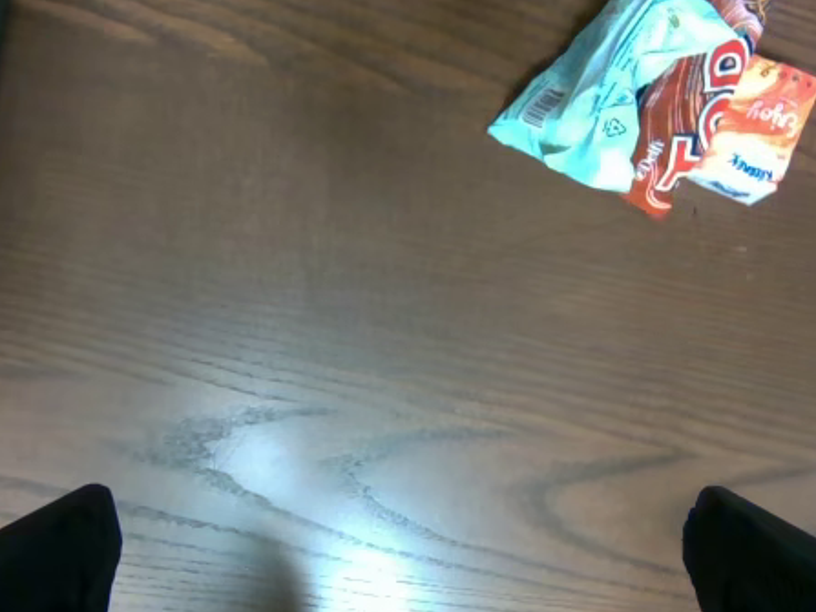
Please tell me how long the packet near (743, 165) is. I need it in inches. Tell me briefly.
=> Tip to tip, the packet near (743, 165) measures about 2.8 in.
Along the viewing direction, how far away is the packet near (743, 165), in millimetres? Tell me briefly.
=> The packet near (743, 165) sits 314 mm from the camera.
